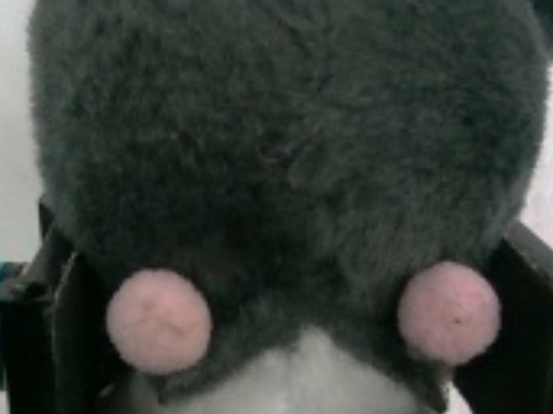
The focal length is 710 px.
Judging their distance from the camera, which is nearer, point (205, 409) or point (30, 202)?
point (205, 409)

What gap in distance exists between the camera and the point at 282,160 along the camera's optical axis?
0.232 feet

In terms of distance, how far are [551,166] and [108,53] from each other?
0.102 metres

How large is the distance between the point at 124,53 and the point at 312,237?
0.027 m

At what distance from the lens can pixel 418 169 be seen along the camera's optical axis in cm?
7.4

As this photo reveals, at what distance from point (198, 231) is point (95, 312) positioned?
2.0cm

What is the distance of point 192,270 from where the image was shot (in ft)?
0.245

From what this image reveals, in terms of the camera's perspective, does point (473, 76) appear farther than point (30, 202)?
No

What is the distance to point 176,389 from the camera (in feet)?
0.248

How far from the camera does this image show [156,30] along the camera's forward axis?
70 mm

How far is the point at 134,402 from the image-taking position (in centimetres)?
7.9

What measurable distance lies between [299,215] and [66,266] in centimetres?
2.7

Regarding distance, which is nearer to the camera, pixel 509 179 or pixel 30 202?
pixel 509 179

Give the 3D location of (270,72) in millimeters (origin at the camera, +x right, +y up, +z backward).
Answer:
(-1, 13, -70)

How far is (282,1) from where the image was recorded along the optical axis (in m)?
0.070

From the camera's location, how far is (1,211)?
13.6 cm

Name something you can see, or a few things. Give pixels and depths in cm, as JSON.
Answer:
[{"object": "dark grey plush toy", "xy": [289, 118], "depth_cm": 7.0}]

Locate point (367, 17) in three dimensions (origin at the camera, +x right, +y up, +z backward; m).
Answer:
(0.009, 0.019, -0.071)
